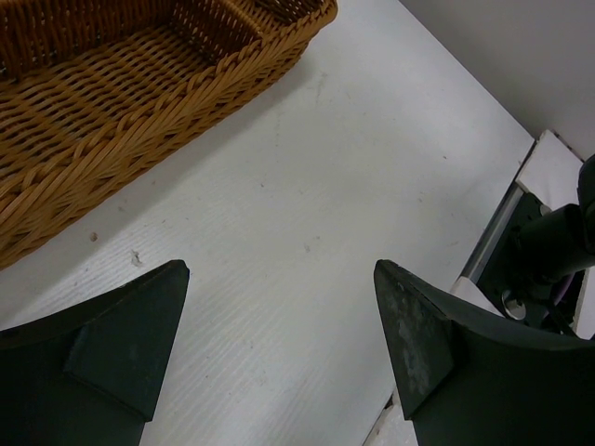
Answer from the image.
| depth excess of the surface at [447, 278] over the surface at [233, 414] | 12.3 cm |
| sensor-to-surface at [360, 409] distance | 23.7 cm |
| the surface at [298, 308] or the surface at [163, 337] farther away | the surface at [298, 308] |
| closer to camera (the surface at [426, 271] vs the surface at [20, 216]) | the surface at [20, 216] |
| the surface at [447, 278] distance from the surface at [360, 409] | 15.2 cm |
